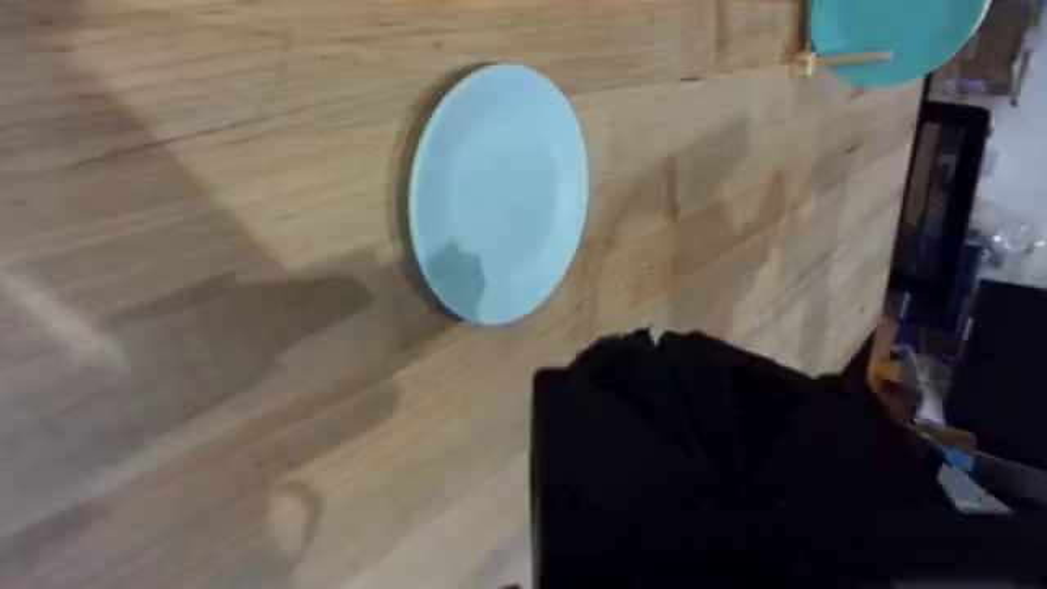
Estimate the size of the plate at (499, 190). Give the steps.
Real size: about 11.3 cm
Opposite edges: (491, 64), (491, 324)
Apparent size = 324 - 64 = 260 px
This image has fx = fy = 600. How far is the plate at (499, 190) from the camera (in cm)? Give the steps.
Depth = focal length * real size / apparent size = 600 * 11.3 / 260 = 26.1 cm
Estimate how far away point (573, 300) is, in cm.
33.6
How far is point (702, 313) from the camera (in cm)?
47.1
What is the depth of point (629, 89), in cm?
33.4
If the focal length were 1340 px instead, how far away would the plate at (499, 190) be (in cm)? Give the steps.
Depth = focal length * real size / apparent size = 1340 * 11.3 / 260 = 58.2 cm
